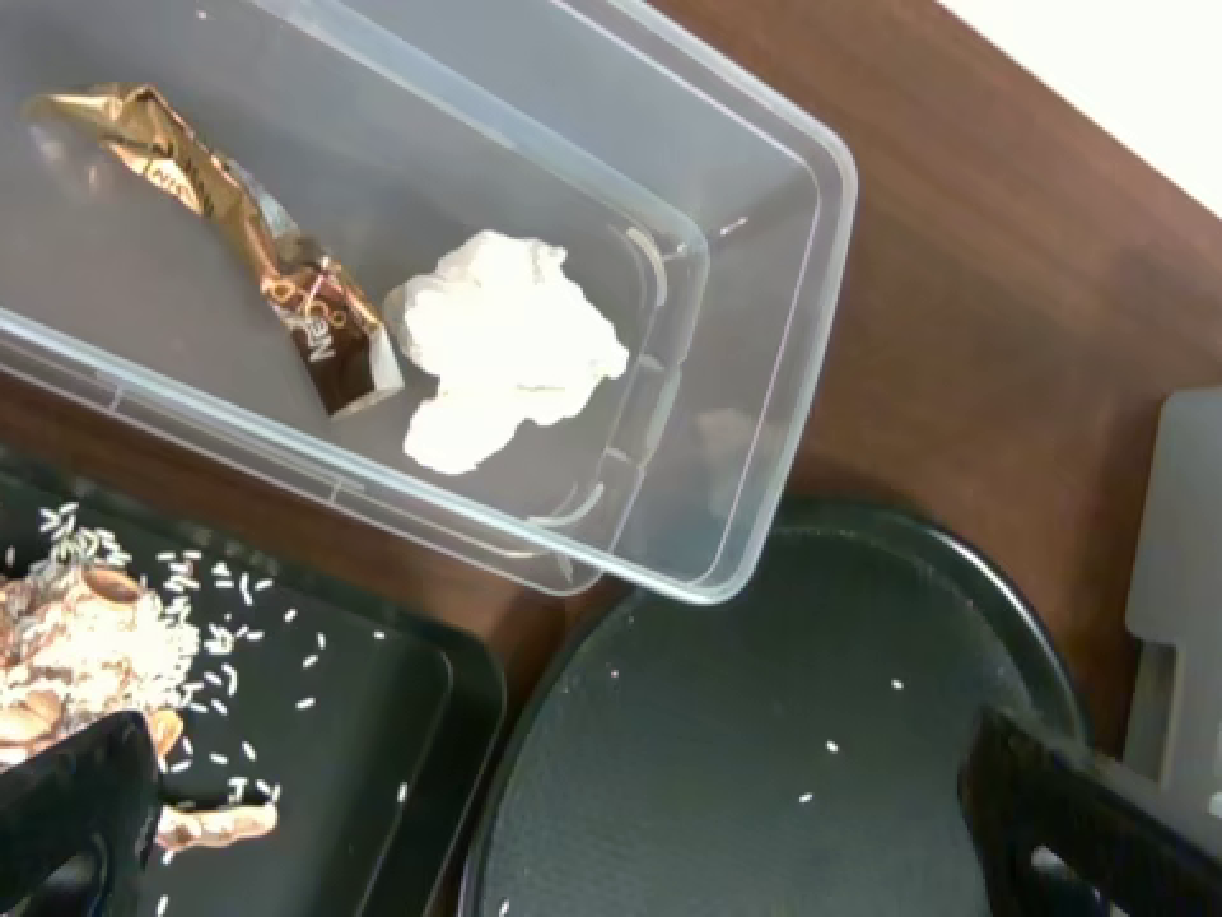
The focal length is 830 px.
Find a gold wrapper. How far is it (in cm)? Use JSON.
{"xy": [314, 294], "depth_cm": 30.2}
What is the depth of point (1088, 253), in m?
0.53
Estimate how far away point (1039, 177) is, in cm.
51.8
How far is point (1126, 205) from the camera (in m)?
0.55
